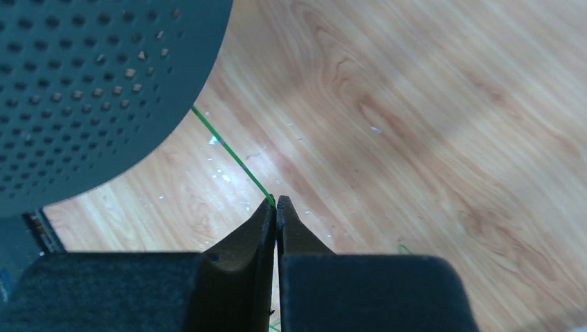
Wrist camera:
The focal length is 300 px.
How far off is the spot at (526,295) from whoever took this picture?
0.235 meters
How far off is the spot at (30,238) from whoever took this picture?
0.358 meters
How far off is the spot at (259,130) from whoever took this picture?
0.294 meters
How far off is the spot at (327,117) from whoever took this picture?
0.279 meters
How far off is the spot at (504,275) from whoever took this picture?
0.239 meters
How far off is the spot at (453,206) from whoever took this picture?
0.250 meters
Depth estimate for the spot at (461,263), please.
0.247 meters
